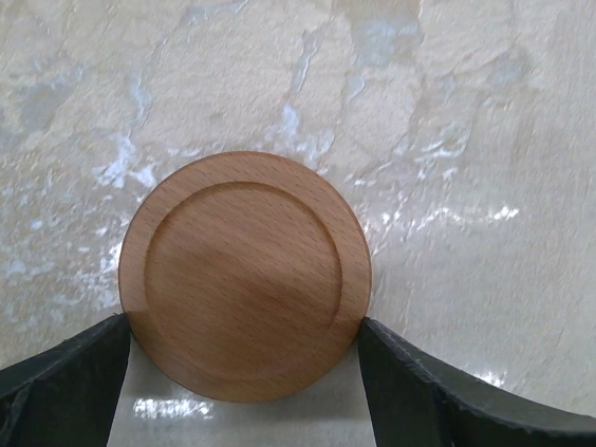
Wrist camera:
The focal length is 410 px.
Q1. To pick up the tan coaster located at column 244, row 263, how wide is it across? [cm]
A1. approx. 8.9cm

